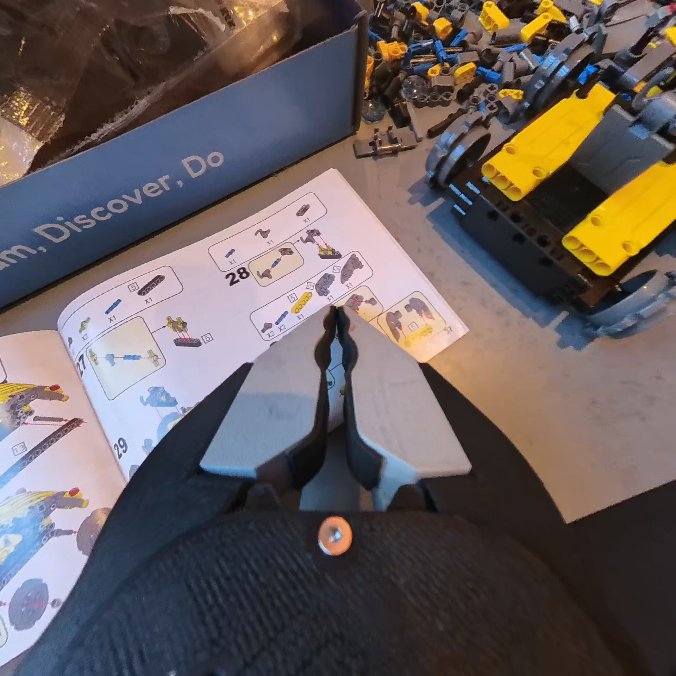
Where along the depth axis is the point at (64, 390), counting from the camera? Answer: 14.1 centimeters
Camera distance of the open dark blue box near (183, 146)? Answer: 13.1 centimeters
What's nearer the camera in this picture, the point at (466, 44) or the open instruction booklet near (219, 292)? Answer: The open instruction booklet near (219, 292)
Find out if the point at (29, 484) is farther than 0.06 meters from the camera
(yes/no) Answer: Yes
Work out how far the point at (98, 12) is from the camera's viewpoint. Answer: 11.3 centimeters
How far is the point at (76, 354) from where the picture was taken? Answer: 14.7 centimeters
